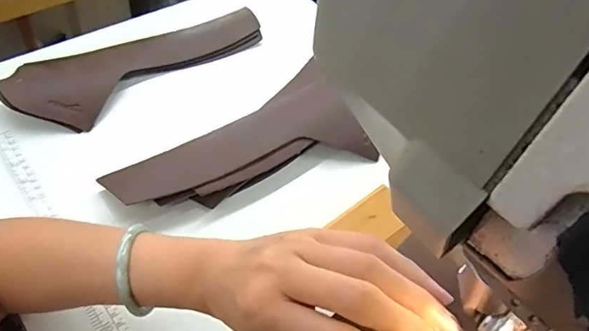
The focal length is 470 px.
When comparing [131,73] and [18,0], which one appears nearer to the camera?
[131,73]

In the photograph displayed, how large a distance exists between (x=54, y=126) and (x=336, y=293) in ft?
1.315

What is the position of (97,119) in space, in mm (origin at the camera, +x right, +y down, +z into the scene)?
(-219, -51, 493)

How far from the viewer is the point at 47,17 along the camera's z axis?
0.753m

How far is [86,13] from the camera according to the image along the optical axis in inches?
31.74

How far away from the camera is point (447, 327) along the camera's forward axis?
20.8 centimetres

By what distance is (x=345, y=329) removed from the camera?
194 millimetres

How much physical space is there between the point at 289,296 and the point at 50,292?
0.197 metres

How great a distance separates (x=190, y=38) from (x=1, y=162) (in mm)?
279

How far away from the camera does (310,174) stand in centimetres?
50.6

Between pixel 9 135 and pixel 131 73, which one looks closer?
pixel 9 135

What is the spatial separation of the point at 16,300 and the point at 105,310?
75 mm

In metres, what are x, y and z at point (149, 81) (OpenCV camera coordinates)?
(-0.175, -0.100, 0.541)

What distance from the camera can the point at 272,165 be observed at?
47.8cm

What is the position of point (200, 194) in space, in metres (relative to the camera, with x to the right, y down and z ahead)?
(-0.091, 0.027, 0.437)

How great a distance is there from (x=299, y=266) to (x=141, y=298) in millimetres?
131

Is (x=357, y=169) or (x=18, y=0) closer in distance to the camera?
(x=357, y=169)

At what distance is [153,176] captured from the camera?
1.446 feet

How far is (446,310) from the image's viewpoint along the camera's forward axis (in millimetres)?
212

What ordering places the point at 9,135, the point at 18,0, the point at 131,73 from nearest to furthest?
the point at 9,135 < the point at 131,73 < the point at 18,0

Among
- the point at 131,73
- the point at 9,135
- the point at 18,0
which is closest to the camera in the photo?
the point at 9,135

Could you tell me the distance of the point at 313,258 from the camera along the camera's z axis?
21.0 cm

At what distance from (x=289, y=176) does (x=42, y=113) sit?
0.273m
